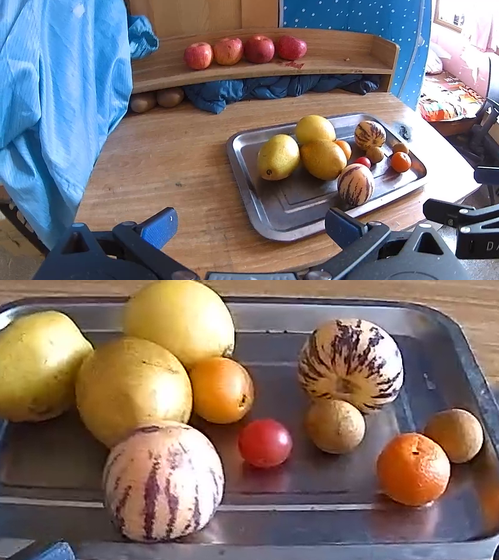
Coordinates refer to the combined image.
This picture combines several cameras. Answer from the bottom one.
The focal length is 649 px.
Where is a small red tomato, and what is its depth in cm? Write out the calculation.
Location: (264, 441)
Edges: (237, 444), (292, 444)
Apparent size = 292 - 237 = 55 px
Physical size ≈ 2.6 cm
Depth = focal length · physical size / apparent size = 649 · 2.6 / 55 = 30.7 cm
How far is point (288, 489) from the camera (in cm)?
29.7
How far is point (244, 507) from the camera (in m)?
0.29
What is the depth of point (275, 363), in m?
0.37
